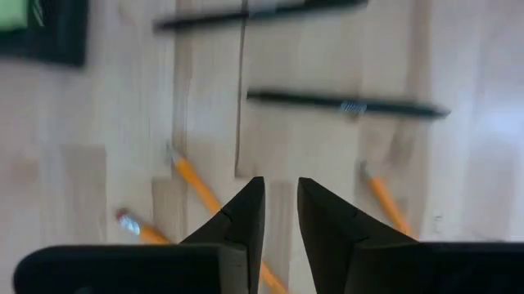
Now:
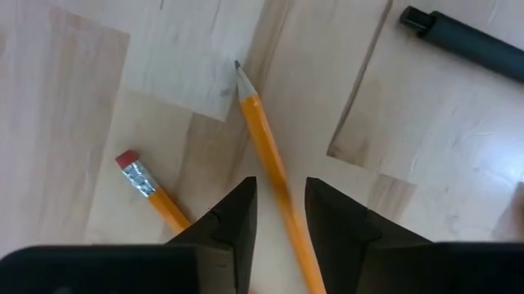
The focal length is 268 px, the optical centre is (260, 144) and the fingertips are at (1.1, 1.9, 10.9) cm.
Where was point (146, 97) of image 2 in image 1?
[123, 176]
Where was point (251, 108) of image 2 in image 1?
[183, 166]
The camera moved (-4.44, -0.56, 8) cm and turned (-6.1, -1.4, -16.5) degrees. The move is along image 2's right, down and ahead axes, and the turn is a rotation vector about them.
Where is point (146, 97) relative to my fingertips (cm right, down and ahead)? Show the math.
In image 1: (123, 176)
Lens distortion: small, but the shift is too small to rely on once the turn is undone
Depth ~ 10.5 cm
Right of the camera = (x - centre x) * depth / focal length = (146 - 260) * 10.5 / 268 = -4.5 cm
Down from the camera = (y - centre y) * depth / focal length = (97 - 144) * 10.5 / 268 = -1.8 cm
Offset = (right, down, depth) - fingertips = (-4.5, -1.8, 10.5) - (1.1, 1.9, 10.9) = (-5.6, -3.7, -0.4) cm
Is that point where the fingertips would close? no
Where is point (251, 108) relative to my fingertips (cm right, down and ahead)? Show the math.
In image 1: (183, 166)
Lens distortion: small
Without the rotation = (183, 166) rotated by (6.1, 1.4, 16.5) degrees = (191, 116)
Shift in x = 191 - 251 = -60 px
Pixels from centre = 191 - 260 = -69 px
Depth = (focal length * move right - pixels from centre * move ahead) / shift = (268 * (-4.44) - (-69) * 8) / (-60) = (-1189.92 - (-552)) / (-60) = -637.92 / (-60) = 10.6 cm
Right of the camera = (x - centre x) * depth / focal length = (251 - 260) * 10.6 / 268 = -0.4 cm
Down from the camera = (y - centre y) * depth / focal length = (108 - 144) * 10.6 / 268 = -1.4 cm
Offset = (right, down, depth) - fingertips = (-0.4, -1.4, 10.6) - (1.1, 1.9, 10.9) = (-1.5, -3.3, -0.3) cm
Is that point where the fingertips would close? no
